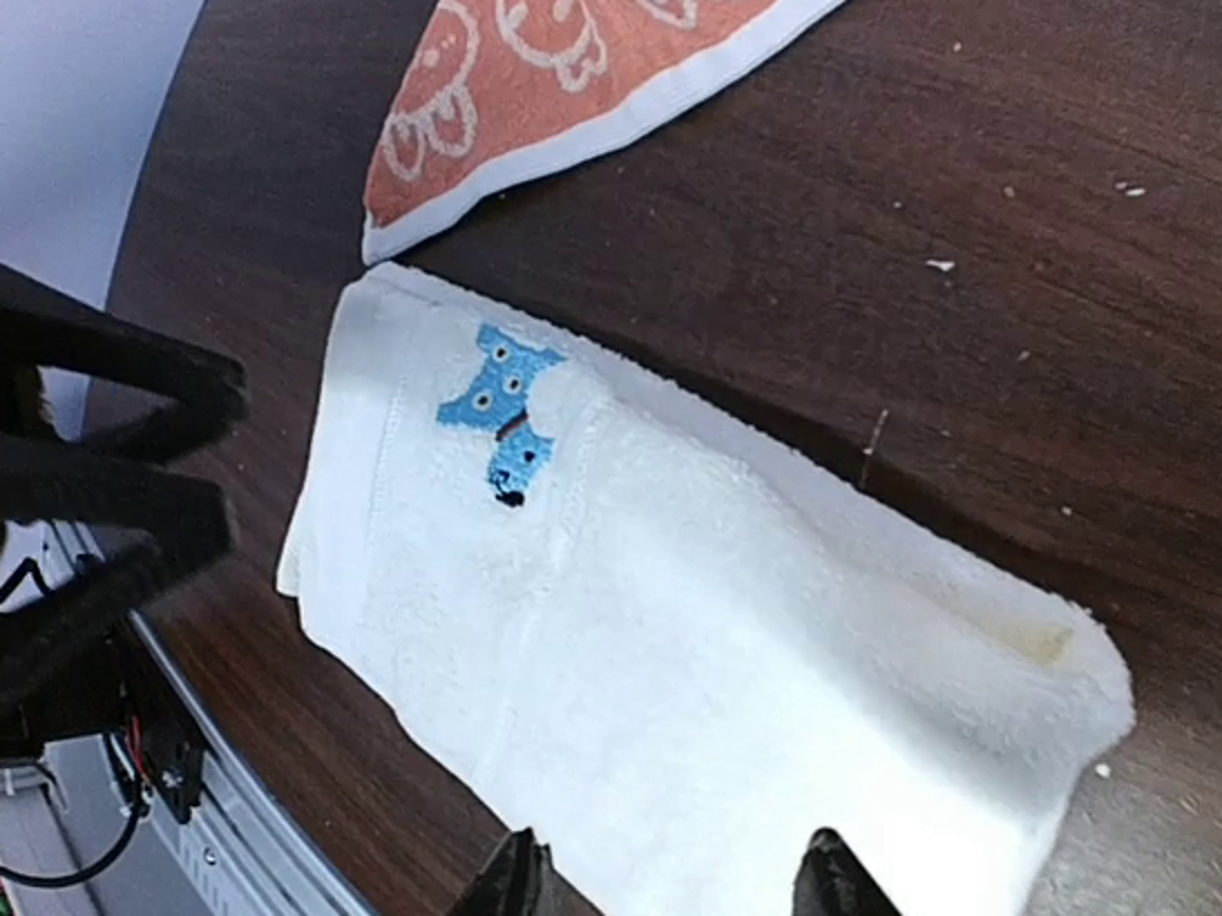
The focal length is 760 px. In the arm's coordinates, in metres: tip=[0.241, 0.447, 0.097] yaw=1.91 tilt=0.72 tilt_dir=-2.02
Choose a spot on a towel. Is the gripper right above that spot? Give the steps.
Towel: pixel (680, 653)
Where the gripper would land: (839, 736)
Error right in the picture ≈ -0.041 m
Error up in the picture ≈ 0.016 m
Picture right, in the arm's axes = (cos(yaw), sin(yaw)) = (cos(1.91), sin(1.91)) = (-0.333, 0.943)
Picture up, in the arm's axes = (-sin(yaw), cos(yaw)) = (-0.943, -0.333)
Move = error right · picture right + error up · picture up = -0.041 · (-0.333, 0.943) + 0.016 · (-0.943, -0.333) = (-0.001, -0.044) m
New position = tip + move = (0.241, 0.447) + (-0.001, -0.044) = (0.240, 0.403) m
Length of the move = √((-0.001)² + (-0.044)²) = 0.044 m
Lined up (within 0.02 m)? 0.044 ≥ 0.02, so no
